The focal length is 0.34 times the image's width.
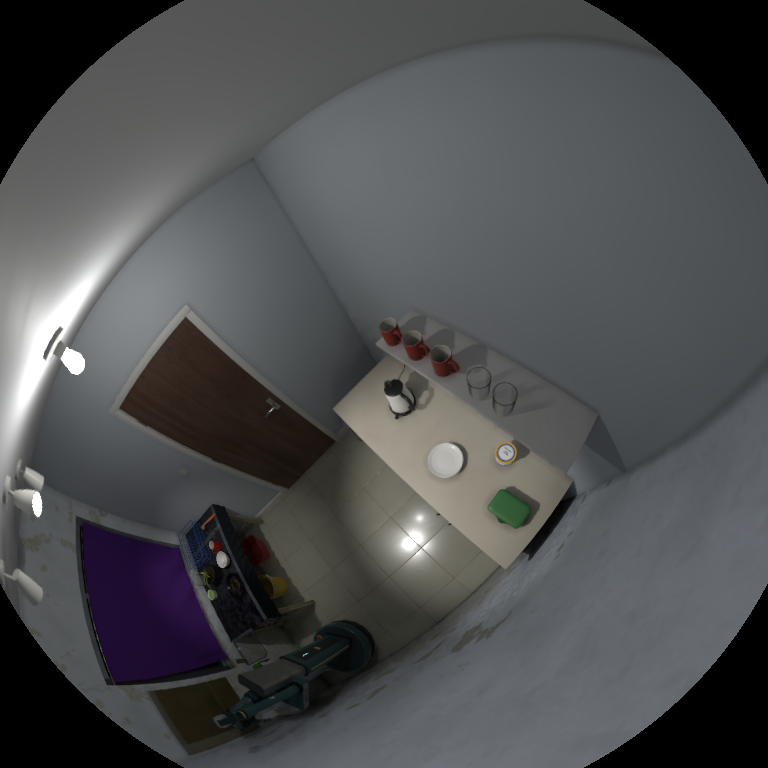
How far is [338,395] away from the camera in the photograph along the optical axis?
2.421m

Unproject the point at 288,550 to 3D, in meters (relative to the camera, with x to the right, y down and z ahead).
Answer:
(-1.009, 1.759, 2.239)

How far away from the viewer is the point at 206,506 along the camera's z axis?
1.907m

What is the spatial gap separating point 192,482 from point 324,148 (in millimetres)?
2437

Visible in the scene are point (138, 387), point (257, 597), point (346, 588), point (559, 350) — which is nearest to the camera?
point (559, 350)

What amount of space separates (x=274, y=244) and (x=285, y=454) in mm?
1845

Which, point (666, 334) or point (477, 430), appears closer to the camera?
point (666, 334)

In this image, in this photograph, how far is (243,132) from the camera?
1.138 ft

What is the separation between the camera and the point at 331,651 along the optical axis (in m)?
1.158

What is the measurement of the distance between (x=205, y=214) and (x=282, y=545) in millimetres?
2965

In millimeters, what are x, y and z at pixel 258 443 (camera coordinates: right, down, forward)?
(-1085, 514, 2037)

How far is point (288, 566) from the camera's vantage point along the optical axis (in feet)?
7.015

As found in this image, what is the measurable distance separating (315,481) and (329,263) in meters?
2.146

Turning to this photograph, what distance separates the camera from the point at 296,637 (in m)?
1.656

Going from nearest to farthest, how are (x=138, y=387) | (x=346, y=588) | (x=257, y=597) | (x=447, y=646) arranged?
(x=447, y=646)
(x=138, y=387)
(x=257, y=597)
(x=346, y=588)

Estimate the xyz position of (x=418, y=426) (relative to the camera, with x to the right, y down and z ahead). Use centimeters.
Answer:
(21.2, 26.1, 158.0)

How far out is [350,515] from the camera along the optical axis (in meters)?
2.279

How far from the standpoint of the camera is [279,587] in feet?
6.184

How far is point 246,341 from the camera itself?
1548 mm

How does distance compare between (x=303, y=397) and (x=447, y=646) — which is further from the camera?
(x=303, y=397)

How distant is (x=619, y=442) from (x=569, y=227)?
2.435 feet

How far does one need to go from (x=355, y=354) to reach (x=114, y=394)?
6.408ft

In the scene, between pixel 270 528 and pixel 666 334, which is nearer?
pixel 666 334
